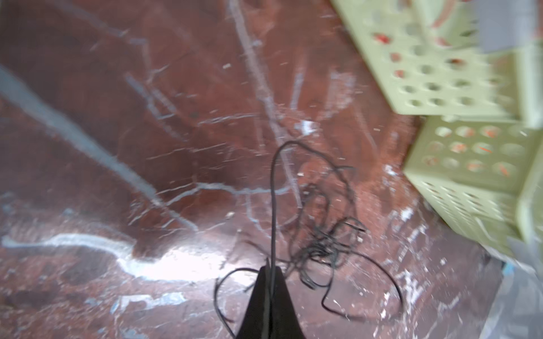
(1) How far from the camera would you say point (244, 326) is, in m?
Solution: 0.060 m.
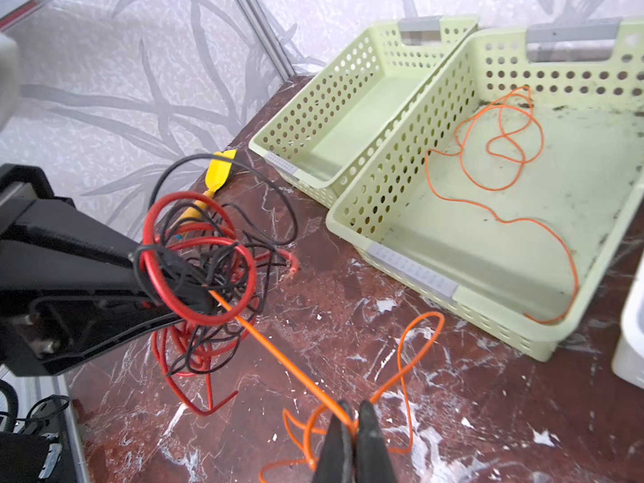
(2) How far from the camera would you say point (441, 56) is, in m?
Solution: 0.436 m.
